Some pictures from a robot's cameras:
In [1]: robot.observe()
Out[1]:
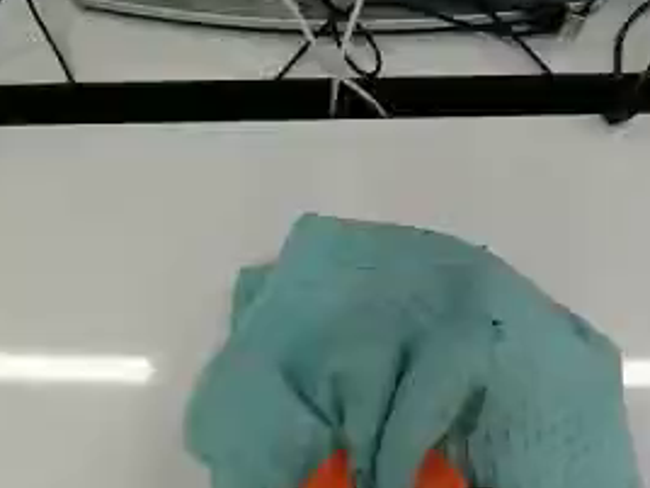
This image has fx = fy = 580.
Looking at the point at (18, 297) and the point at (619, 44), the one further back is the point at (619, 44).
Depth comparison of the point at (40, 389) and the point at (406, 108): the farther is the point at (406, 108).
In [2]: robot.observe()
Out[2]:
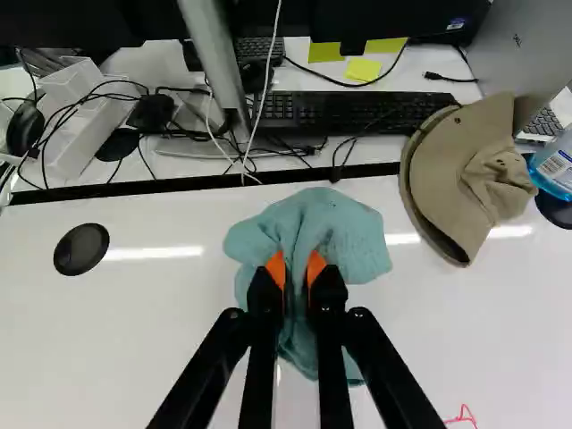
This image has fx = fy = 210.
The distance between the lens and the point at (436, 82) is 50.3 cm.
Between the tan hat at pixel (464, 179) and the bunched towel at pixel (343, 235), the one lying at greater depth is the tan hat.
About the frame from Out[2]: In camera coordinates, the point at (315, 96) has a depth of 44.5 cm.
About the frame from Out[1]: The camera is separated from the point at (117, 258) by 33.3 cm.
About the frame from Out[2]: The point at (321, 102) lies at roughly 43.5 cm from the camera.
